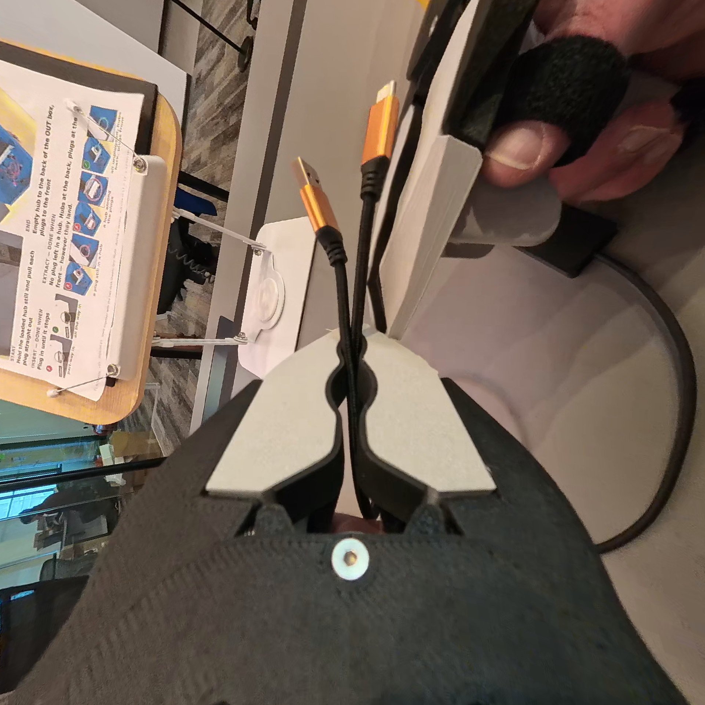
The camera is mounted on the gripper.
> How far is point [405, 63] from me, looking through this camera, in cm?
About 28.1 cm.
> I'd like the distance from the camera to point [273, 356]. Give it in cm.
Somewhere near 41.5 cm.
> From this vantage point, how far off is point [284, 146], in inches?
It's about 17.4 in away.
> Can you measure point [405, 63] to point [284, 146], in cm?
Best guess: 22.5 cm.
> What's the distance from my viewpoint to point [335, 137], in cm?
Approximately 35.2 cm.
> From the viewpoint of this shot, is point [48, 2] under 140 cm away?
Nope.
